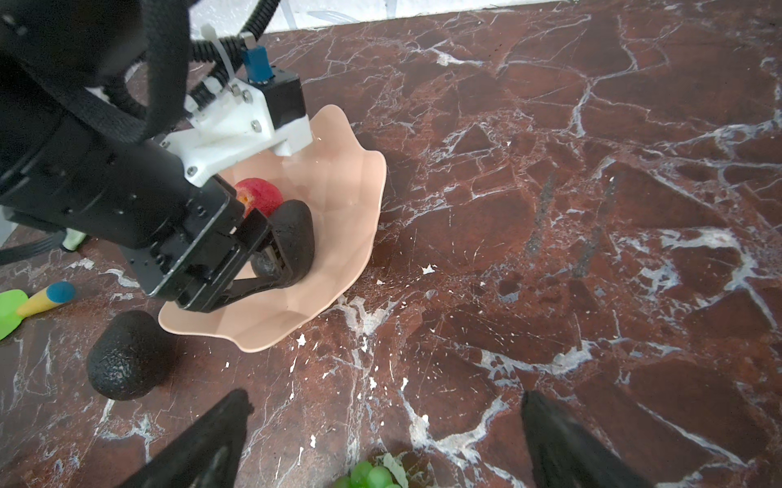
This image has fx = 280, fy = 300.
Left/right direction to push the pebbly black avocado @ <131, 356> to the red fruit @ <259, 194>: right.
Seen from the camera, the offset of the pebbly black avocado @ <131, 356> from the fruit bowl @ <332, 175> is 175 mm to the left, 174 mm down and 65 mm back.
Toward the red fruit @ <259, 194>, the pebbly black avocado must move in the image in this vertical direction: up.
